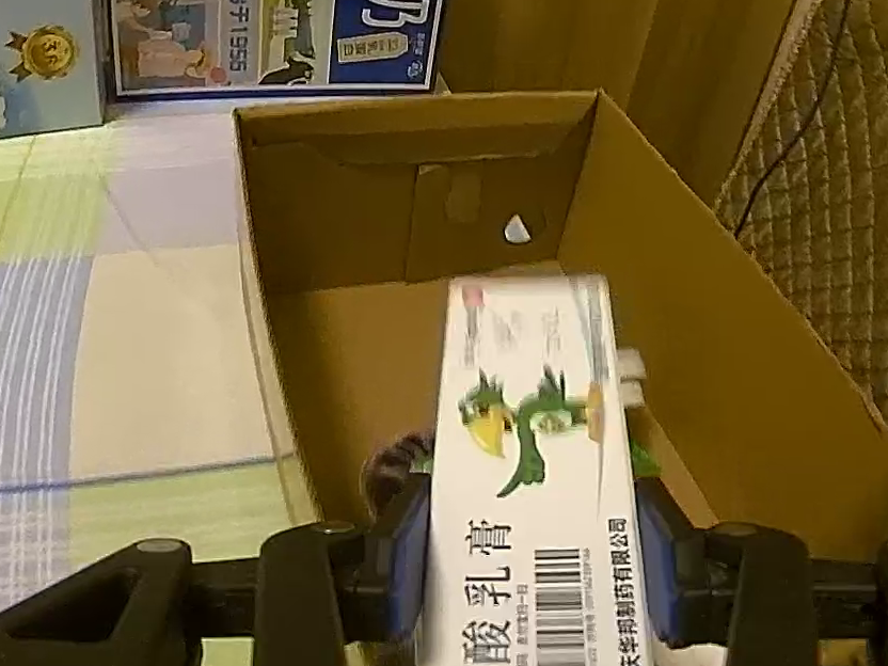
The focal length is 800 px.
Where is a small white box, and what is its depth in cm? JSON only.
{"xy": [532, 603], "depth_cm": 12.8}
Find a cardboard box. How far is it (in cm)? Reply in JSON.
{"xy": [371, 203], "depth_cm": 44.3}
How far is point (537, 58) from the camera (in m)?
0.819
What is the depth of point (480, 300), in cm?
17.9
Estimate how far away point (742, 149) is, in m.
1.029
